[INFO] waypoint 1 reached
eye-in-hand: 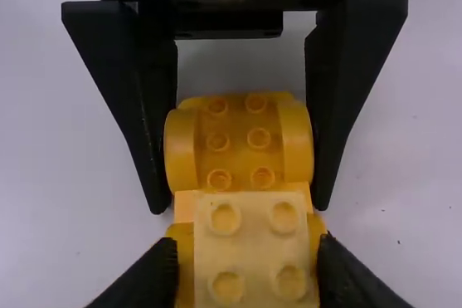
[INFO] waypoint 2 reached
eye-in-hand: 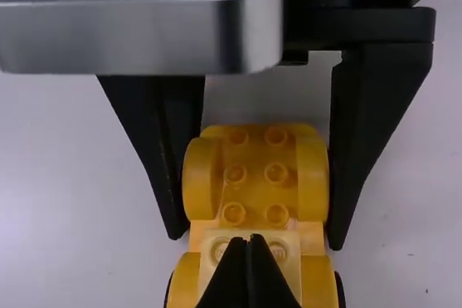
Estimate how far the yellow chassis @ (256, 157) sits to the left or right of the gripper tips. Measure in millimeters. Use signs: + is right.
4
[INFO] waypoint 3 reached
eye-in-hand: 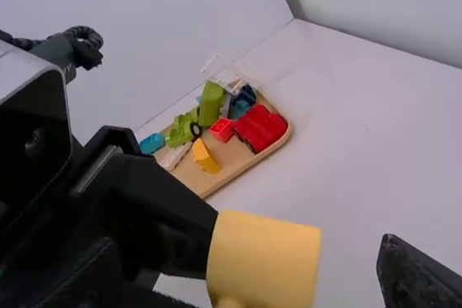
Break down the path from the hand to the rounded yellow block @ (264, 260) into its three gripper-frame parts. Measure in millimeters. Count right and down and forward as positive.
5, 2, 0
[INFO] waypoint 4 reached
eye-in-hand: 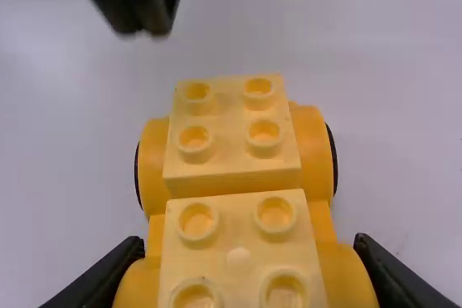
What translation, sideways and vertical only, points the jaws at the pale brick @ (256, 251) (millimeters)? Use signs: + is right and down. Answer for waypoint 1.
2, -9
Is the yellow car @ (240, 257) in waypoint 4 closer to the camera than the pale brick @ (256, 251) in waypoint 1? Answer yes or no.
yes
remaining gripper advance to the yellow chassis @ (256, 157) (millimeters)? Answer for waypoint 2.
36
